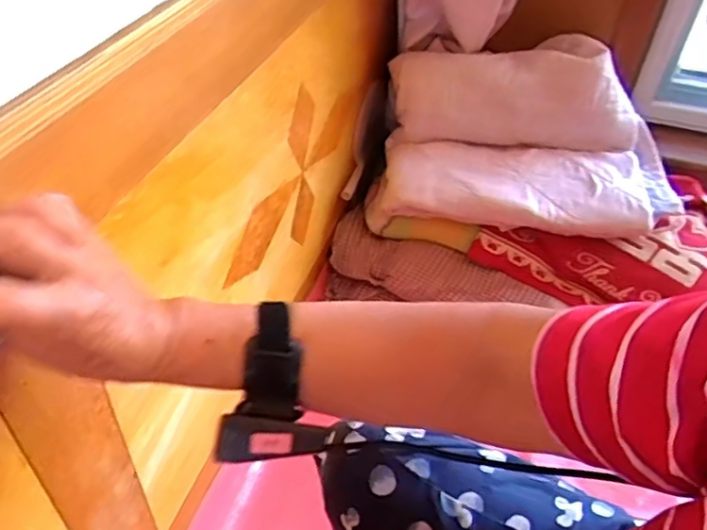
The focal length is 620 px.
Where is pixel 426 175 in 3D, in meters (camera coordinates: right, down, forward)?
(0.129, -0.159, 1.100)

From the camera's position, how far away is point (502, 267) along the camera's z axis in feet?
3.817

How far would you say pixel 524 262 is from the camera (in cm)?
116.1

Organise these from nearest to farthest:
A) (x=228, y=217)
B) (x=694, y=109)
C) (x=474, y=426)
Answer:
(x=474, y=426) < (x=228, y=217) < (x=694, y=109)

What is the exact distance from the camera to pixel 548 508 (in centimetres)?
47.6

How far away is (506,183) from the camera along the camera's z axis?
110.3cm

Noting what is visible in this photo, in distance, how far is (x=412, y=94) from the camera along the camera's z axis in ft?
3.589

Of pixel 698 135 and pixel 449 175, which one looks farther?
pixel 698 135

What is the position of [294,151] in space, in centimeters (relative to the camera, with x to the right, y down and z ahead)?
(-8.1, -15.7, 85.1)

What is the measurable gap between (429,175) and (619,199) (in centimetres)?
32.5

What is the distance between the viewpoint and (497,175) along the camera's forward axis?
1.118 m

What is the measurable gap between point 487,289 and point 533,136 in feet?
1.006

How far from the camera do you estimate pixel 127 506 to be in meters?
0.606

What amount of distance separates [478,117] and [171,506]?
81.7cm

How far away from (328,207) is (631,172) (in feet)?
1.841

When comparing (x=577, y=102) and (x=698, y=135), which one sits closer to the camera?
(x=577, y=102)

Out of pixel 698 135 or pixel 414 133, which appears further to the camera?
pixel 698 135

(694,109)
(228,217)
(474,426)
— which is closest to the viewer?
(474,426)

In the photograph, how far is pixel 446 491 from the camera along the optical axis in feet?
1.546

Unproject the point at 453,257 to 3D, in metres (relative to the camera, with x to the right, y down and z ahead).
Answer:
(0.188, -0.013, 1.165)

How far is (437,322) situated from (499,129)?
0.846 metres

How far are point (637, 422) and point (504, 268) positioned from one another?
89.2 cm

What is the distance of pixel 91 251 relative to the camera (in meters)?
0.349
